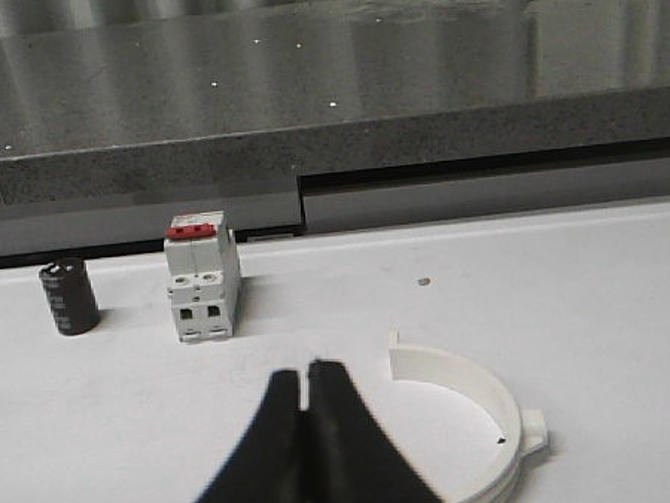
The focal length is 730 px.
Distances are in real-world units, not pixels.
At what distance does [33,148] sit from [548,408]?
42.2 cm

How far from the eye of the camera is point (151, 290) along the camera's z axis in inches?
21.49

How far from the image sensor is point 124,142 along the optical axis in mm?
559

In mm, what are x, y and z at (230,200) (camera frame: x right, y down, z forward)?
(-85, -42, 588)

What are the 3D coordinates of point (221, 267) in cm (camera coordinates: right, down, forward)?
(-7.4, 1.0, 47.0)

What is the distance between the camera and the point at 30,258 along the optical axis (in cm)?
60.8

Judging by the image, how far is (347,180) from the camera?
59.9 cm

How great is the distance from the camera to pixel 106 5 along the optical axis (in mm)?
1062

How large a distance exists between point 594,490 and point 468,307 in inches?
6.38

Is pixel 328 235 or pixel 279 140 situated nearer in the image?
pixel 279 140

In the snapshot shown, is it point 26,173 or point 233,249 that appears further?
point 26,173

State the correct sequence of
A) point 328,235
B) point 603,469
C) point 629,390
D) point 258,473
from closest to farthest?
point 258,473 → point 603,469 → point 629,390 → point 328,235

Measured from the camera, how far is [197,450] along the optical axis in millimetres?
391

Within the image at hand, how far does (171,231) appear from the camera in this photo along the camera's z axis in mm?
464

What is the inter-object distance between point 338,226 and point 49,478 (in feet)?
0.991

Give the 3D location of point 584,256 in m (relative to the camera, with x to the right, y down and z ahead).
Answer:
(0.174, 0.003, 0.525)

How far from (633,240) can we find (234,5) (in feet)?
2.426

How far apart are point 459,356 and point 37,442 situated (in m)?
0.238

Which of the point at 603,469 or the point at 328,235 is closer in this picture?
the point at 603,469

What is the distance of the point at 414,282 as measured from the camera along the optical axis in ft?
1.701

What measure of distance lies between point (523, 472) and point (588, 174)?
1.001 ft

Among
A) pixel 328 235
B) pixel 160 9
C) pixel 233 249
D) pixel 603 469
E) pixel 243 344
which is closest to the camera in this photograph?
pixel 603 469

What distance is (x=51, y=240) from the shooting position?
0.598 metres
